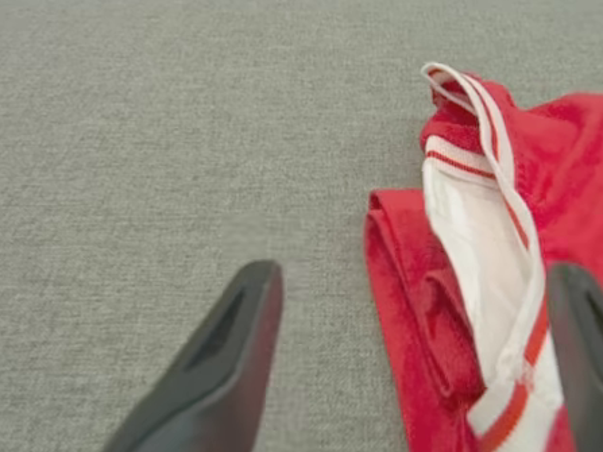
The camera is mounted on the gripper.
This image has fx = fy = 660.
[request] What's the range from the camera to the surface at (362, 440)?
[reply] From the lens, the surface at (362, 440) is about 15.9 centimetres away.
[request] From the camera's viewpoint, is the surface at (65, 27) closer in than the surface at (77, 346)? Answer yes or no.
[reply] no
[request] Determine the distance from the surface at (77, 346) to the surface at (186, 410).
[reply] The 3D distance between the surface at (77, 346) and the surface at (186, 410) comes to 12.1 centimetres.
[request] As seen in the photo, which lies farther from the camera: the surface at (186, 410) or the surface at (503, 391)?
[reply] Out of the surface at (186, 410) and the surface at (503, 391), the one further from the camera is the surface at (503, 391).
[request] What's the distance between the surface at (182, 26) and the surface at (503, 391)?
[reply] Measured in 3D, the distance from the surface at (182, 26) to the surface at (503, 391) is 26.1 centimetres.
